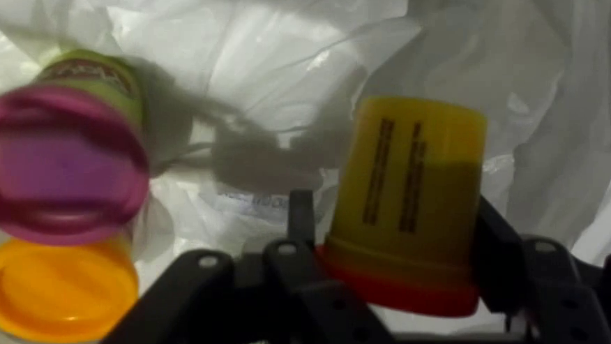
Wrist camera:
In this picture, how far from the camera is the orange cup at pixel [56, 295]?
Somewhere near 17 centimetres.
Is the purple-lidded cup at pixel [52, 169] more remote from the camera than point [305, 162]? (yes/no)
No.
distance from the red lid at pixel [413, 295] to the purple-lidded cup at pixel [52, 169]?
Approximately 11 centimetres.
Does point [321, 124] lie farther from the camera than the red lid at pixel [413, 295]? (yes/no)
Yes.
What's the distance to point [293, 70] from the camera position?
About 19 centimetres from the camera.
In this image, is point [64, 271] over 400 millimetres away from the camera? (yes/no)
No.
